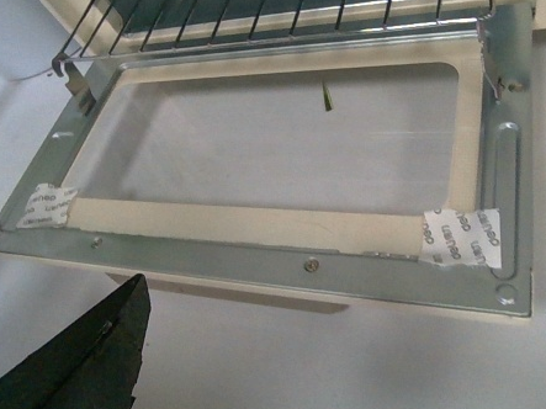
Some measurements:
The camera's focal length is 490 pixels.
Which one's further back, point (334, 120) or point (107, 309)?
Point (334, 120) is further.
What is the Euclidean distance between point (334, 120) and point (263, 254)?
Close to 0.113 m.
Need depth of point (263, 254) from the camera.
0.212 m, roughly.
I'd like the distance from the camera to point (238, 361).
Close to 0.237 m.
I want to know how far point (544, 216) is from the camera.
Its depth is about 0.217 m.
How far back from the lens is point (503, 106)?
It's about 0.205 m away.
